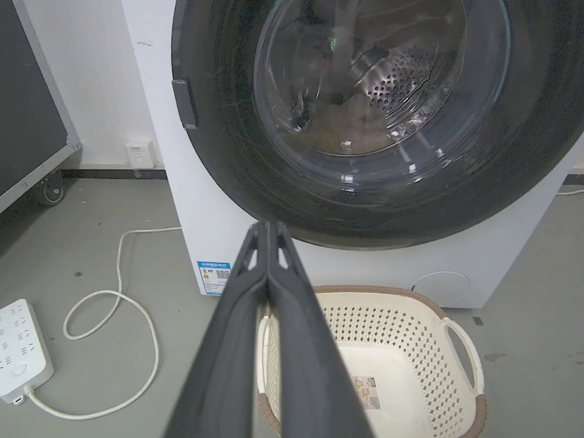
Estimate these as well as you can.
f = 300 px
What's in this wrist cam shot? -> A gripper points toward a white front-load washing machine with a cream laundry basket on the grey floor in front of it and a white power strip off to the left.
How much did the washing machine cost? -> Can't tell the price from the photo.
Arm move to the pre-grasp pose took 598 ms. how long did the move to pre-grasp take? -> 598 ms
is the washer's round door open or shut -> It's shut.
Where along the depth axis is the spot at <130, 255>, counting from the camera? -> Approximately 81.7 cm.
